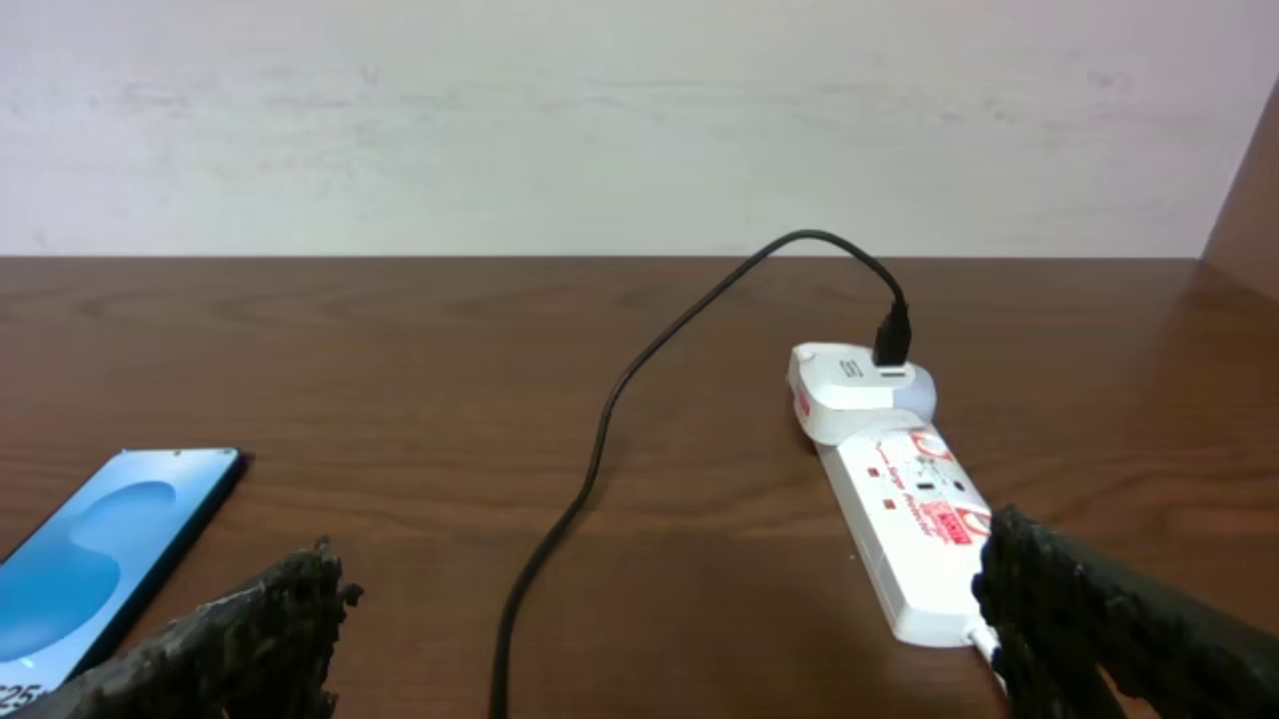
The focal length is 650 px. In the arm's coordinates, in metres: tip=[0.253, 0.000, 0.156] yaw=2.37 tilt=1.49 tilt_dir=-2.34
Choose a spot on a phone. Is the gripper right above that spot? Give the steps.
Phone: at (86, 570)
Spot straight below the gripper: below the picture
Error right in the picture ~ -0.246 m
Error up in the picture ~ 0.138 m
Picture right, in the arm's axes = (cos(yaw), sin(yaw)) = (cos(2.37), sin(2.37)) = (-0.717, 0.697)
Picture up, in the arm's axes = (-sin(yaw), cos(yaw)) = (-0.697, -0.717)
Move = error right * picture right + error up * picture up = -0.246 * (-0.717, 0.697) + 0.138 * (-0.697, -0.717) = (0.080, -0.270) m
Goal = tip + move = (0.253, 0.000) + (0.080, -0.270) = (0.333, -0.270) m
Length of the move = sqrt(0.080**2 + (-0.270)**2) = 0.282 m
Lined up (within 0.02 m)? 0.282 >= 0.02, so no
